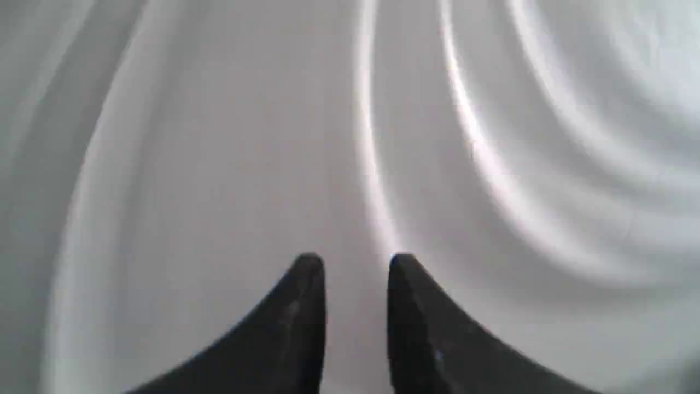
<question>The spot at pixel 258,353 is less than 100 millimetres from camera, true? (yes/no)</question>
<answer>Yes</answer>
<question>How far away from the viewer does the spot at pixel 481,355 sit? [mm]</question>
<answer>Maybe 71 millimetres.</answer>
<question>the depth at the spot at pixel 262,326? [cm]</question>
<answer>Its depth is about 8.2 centimetres.</answer>
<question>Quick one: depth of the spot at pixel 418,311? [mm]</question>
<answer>87 millimetres.</answer>
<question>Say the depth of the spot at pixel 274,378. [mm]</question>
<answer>The depth is 64 millimetres.</answer>
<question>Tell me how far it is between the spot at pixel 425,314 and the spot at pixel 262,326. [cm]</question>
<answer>Looks like 2.8 centimetres.</answer>
